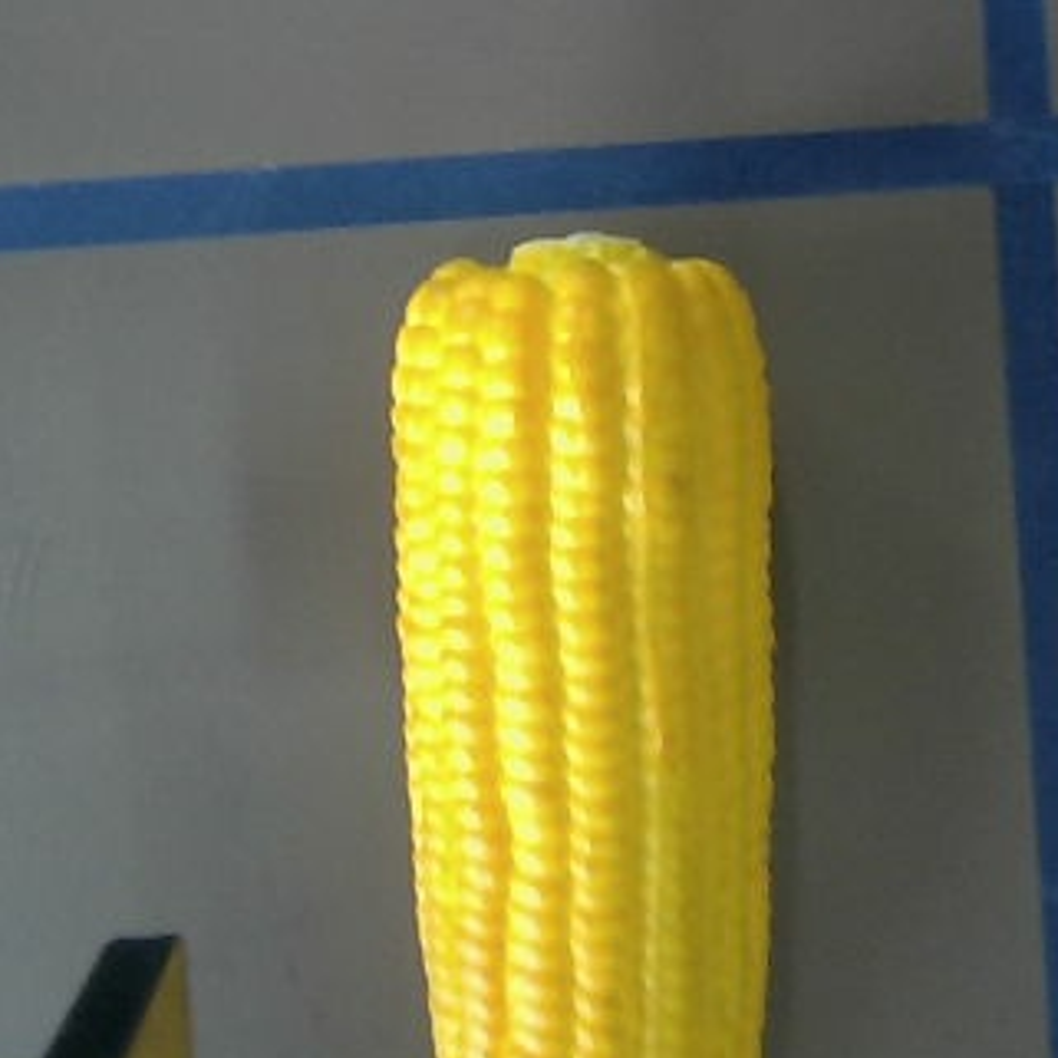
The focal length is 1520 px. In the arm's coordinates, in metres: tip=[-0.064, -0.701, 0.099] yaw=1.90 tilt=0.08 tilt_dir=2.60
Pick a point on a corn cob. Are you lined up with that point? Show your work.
Corn cob: at (581, 743)
Spot straight below the gripper: (603, 848)
Offset right in the image ≈ -0.002 m
Offset up in the image ≈ 0.015 m
Image right, in the arm's axes = (cos(yaw), sin(yaw)) = (cos(1.90), sin(1.90)) = (-0.323, 0.946)
Image up, in the arm's axes = (-sin(yaw), cos(yaw)) = (-0.946, -0.323)
Move = offset right × image right + offset up × image up = -0.002 × (-0.323, 0.946) + 0.015 × (-0.946, -0.323) = (-0.014, -0.007) m
New position = tip + move = (-0.064, -0.701) + (-0.014, -0.007) = (-0.078, -0.708) m
Length of the move = √((-0.014)² + (-0.007)²) = 0.016 m
Lined up (within 0.02 m)? 0.016 < 0.02, so yes
